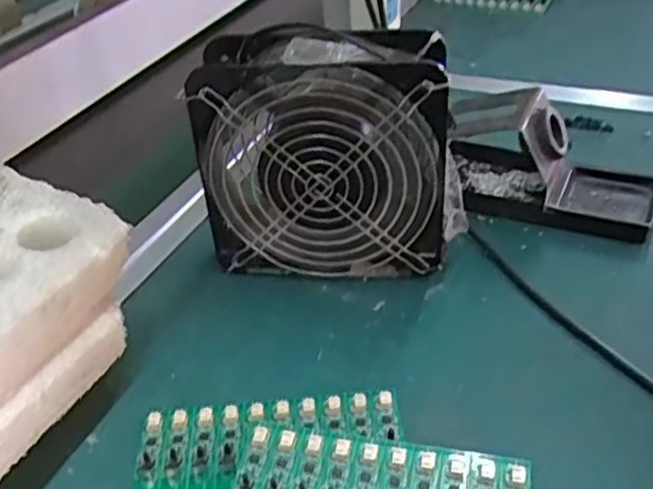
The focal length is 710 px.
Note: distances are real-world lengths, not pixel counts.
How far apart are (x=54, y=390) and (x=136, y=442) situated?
0.058m

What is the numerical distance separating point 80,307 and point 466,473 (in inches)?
8.09

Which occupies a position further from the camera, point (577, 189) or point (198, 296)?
point (577, 189)

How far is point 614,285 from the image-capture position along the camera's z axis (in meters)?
0.448

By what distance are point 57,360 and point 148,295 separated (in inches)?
5.03

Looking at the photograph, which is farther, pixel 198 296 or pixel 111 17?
pixel 111 17

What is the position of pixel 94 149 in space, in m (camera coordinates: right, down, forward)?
(-0.224, -0.091, 0.677)

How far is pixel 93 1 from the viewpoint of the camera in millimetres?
832

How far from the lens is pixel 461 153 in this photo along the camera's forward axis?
575mm

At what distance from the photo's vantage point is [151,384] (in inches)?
15.92

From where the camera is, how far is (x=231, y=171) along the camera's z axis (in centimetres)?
43.2

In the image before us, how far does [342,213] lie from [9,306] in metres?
0.201

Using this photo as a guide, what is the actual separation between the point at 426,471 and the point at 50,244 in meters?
0.216

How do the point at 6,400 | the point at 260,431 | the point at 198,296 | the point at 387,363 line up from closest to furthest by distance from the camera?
the point at 6,400, the point at 260,431, the point at 387,363, the point at 198,296

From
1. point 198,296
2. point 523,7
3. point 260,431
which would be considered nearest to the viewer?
point 260,431

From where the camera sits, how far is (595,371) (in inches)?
15.51

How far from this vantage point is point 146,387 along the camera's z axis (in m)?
0.403

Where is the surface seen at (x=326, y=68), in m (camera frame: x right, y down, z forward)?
(0.000, -0.095, 0.385)

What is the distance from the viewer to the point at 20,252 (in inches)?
13.59

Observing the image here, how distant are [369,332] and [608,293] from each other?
0.149 metres

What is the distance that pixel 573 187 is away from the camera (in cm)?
53.2

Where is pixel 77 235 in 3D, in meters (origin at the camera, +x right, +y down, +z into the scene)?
(-0.127, -0.005, 0.358)
